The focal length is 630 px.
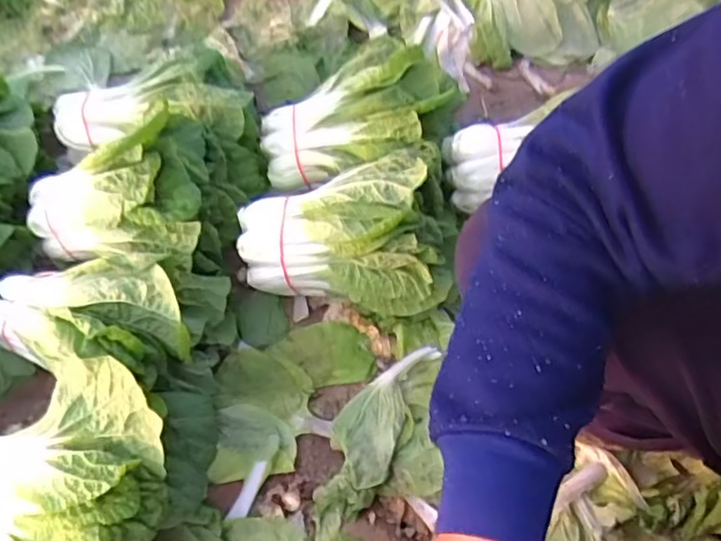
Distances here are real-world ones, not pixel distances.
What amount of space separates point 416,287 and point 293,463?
0.246 m

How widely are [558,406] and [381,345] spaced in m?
0.505

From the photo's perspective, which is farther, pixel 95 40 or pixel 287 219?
pixel 95 40

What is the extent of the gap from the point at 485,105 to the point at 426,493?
62.1cm

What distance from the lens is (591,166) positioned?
0.327 m

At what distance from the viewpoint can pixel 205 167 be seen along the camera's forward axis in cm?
82.2

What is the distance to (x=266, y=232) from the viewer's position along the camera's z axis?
0.766 meters

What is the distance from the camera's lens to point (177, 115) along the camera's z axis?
0.835 meters

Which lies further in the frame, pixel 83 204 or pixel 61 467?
pixel 83 204

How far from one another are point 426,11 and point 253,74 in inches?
11.83

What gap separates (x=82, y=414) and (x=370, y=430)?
1.023 feet

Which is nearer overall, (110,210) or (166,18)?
(110,210)

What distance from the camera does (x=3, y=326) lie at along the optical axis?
2.360 ft

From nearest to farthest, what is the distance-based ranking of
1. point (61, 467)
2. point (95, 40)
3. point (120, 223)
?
point (61, 467)
point (120, 223)
point (95, 40)

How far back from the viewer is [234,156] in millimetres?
877

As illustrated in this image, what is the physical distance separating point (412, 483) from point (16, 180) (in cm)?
66.4

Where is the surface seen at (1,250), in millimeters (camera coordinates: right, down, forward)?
(-486, -27, 847)

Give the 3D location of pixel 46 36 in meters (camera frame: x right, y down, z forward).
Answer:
(-0.562, -0.418, 1.136)

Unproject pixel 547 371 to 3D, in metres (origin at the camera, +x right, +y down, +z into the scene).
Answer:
(0.090, 0.049, 0.307)

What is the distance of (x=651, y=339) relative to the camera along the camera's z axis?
0.449 meters

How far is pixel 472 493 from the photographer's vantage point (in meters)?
0.288

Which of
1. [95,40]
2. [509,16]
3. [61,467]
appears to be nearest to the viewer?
[61,467]

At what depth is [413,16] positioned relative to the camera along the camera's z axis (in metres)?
1.066
